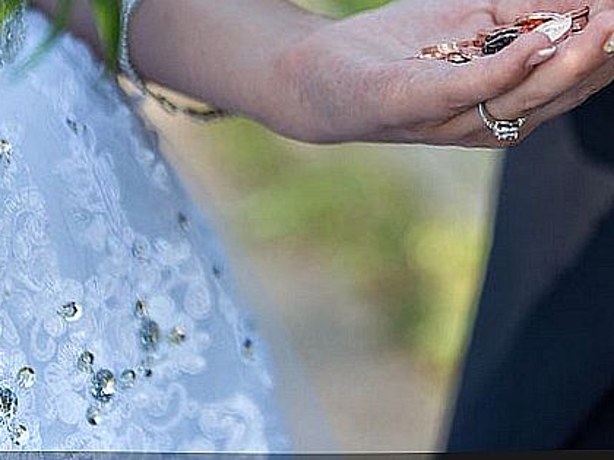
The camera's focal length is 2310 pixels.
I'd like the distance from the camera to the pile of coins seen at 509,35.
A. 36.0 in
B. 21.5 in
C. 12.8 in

A. 36.0 in

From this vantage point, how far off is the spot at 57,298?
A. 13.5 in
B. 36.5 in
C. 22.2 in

B. 36.5 in

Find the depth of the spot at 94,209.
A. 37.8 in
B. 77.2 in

A. 37.8 in

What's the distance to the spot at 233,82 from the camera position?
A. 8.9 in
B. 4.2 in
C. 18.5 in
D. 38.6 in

D. 38.6 in

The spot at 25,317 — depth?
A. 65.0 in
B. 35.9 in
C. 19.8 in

B. 35.9 in

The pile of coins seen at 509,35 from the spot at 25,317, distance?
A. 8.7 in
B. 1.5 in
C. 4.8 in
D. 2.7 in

A. 8.7 in

